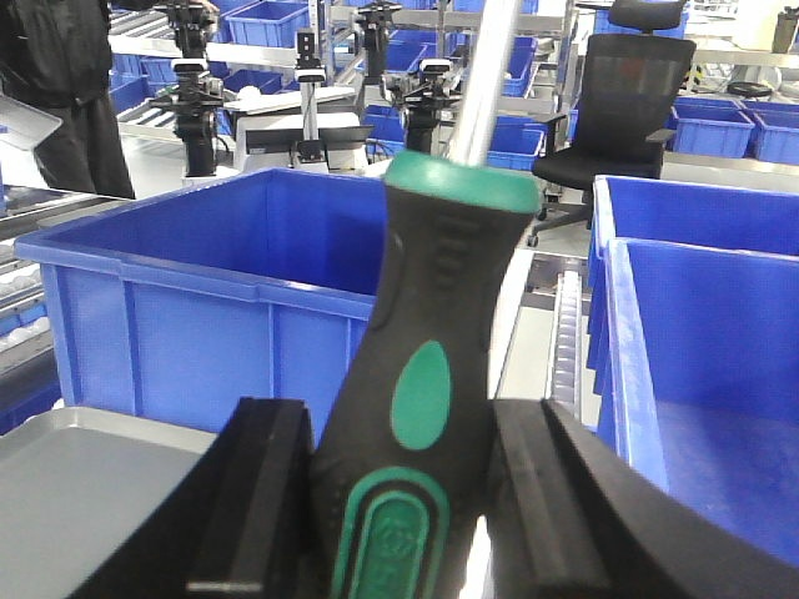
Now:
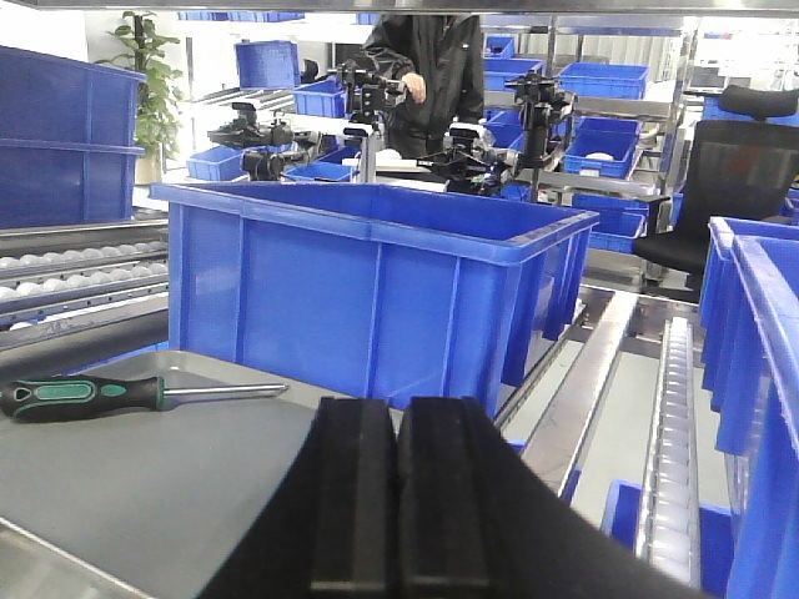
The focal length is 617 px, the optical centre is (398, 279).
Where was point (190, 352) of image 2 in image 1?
[86, 407]
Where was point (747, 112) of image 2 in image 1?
[635, 26]
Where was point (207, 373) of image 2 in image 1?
[107, 429]
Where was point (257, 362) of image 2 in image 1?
[158, 412]
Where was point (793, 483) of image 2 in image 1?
hidden
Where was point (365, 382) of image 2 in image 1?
hidden
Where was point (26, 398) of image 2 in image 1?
out of view
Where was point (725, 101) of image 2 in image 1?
[615, 15]
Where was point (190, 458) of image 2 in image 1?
[99, 550]
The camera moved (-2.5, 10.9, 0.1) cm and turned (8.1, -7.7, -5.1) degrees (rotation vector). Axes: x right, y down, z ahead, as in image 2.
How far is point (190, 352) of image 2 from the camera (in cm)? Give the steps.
In image 1: (86, 407)
Lens distortion: small
With the camera's turn undone = (86, 407) rotated by (-8.1, 7.7, 5.1) degrees = (162, 466)
Disparity in y = 466 - 352 = 114 px
Pixels from centre = 466 - 279 = 187 px
Depth = (focal length * move down - pixels from centre * move ahead) / disparity = (617 * 10.9 - 187 * 0.1) / 114 = (6725.3 - 18.7) / 114 = 6706.6 / 114 = 58.8 cm
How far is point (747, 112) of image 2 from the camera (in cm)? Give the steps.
In image 1: (635, 26)
Lens distortion: small
With the camera's turn undone = (635, 26) rotated by (-8.1, 7.7, 5.1) degrees = (741, 136)
Disparity in y = 136 - 112 = 24 px
Pixels from centre = 136 - 279 = -143 px
Depth = (focal length * move down - pixels from centre * move ahead) / disparity = (617 * 10.9 - (-143) * 0.1) / 24 = (6725.3 - (-14.3)) / 24 = 6739.6 / 24 = 280.8 cm
